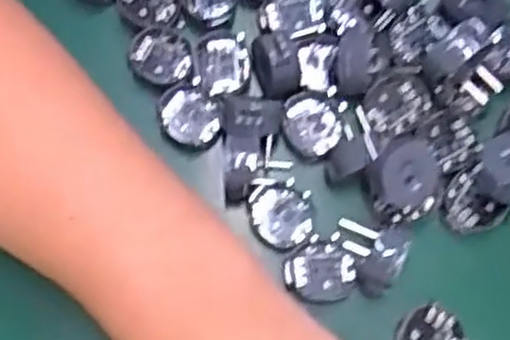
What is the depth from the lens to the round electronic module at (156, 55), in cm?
35.8
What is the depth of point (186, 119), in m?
0.347
